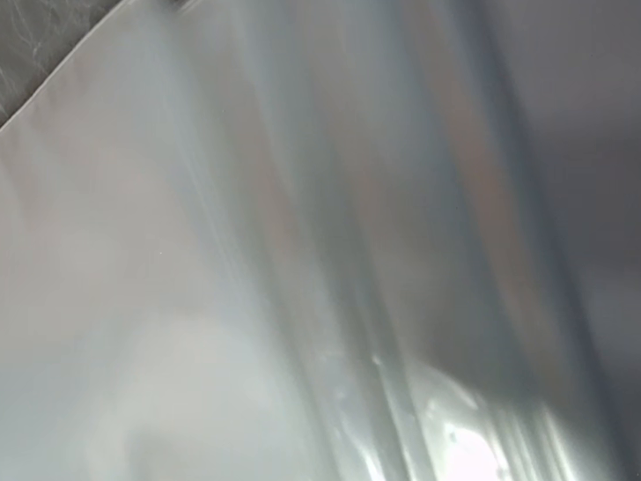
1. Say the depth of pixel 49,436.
17.7 cm
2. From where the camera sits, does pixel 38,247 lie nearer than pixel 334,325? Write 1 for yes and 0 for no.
0
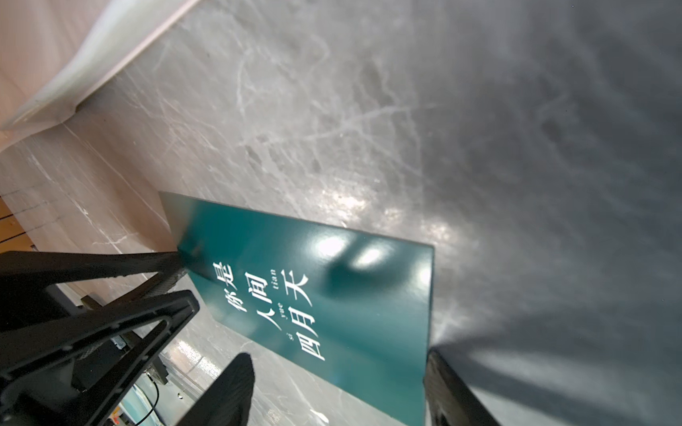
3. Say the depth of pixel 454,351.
9.1 cm
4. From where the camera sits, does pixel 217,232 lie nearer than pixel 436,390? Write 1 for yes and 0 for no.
0
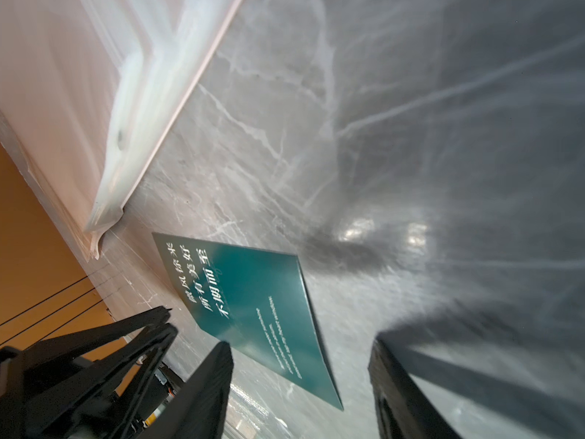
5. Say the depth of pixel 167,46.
8.8 cm
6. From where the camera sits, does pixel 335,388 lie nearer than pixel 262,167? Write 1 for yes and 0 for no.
0
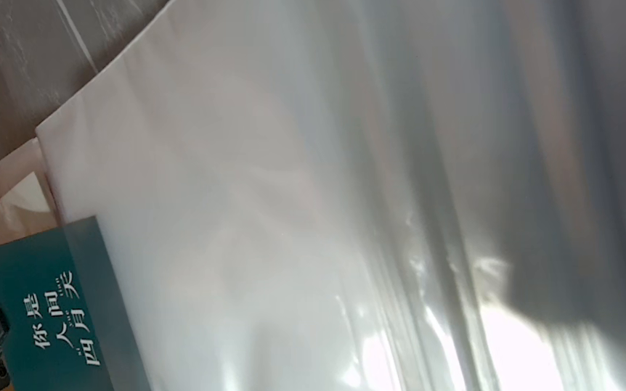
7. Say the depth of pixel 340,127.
10.9 cm
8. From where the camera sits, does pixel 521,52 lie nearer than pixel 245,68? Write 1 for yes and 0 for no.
1
